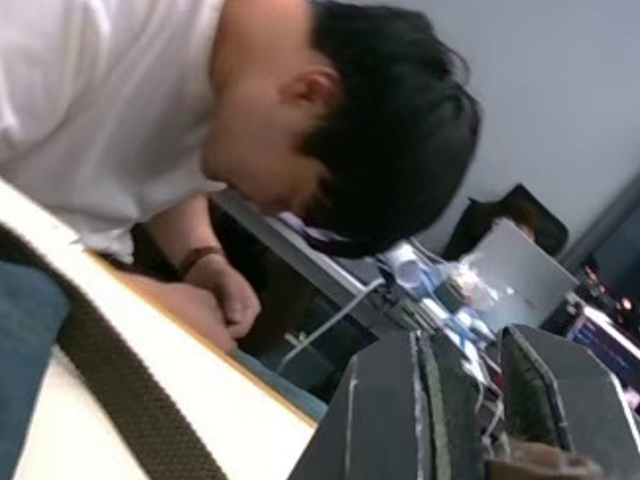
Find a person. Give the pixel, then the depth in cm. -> x=193, y=71, 80 cm
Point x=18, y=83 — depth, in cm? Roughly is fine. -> Roughly 67 cm from the viewpoint.
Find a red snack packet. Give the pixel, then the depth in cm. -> No red snack packet in view, so I can't say.
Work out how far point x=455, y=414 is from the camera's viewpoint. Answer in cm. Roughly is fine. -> The camera is 7 cm from point x=455, y=414.
